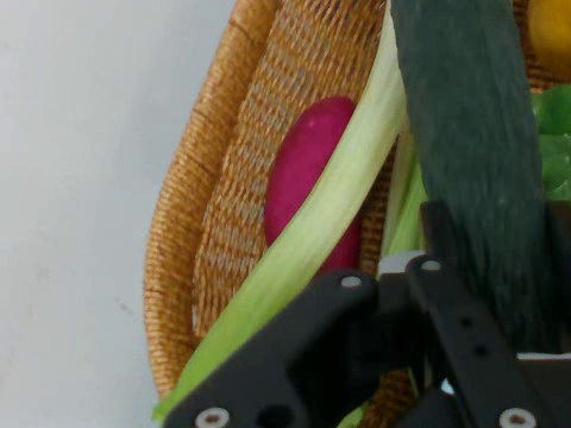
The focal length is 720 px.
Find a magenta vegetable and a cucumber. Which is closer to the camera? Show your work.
Magenta vegetable: at (307, 146), depth ≈ 32.1 cm
Cucumber: at (458, 45), depth ≈ 19.5 cm
Compare the depths: 19.5 < 32.1
Closer to the camera: cucumber
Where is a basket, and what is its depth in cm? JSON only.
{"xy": [300, 42], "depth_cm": 36.9}
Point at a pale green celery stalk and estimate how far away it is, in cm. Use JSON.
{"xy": [294, 257], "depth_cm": 26.9}
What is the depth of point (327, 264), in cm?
29.0
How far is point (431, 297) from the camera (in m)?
0.130
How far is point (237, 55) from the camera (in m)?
0.335
